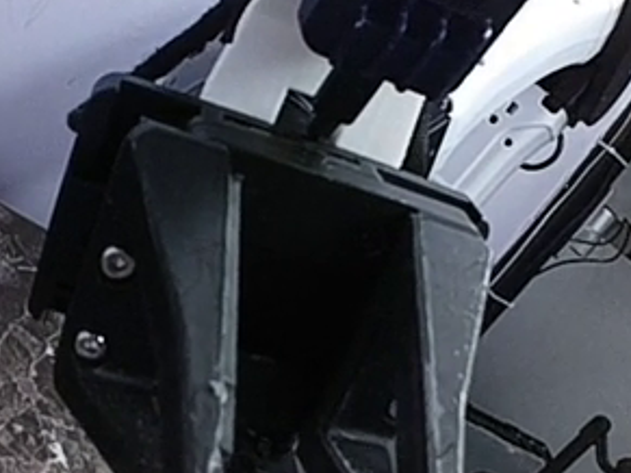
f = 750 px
Depth to the spot at pixel 118,467, please.
A) 38.1 cm B) 21.8 cm C) 12.5 cm D) 66.4 cm
Answer: C) 12.5 cm
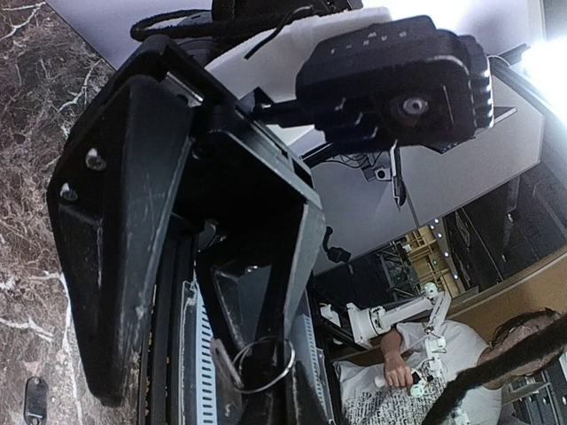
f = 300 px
Depth to the spot at pixel 469,237, please.
A) 542.1 cm B) 284.5 cm C) 1032.9 cm D) 149.3 cm
Answer: A) 542.1 cm
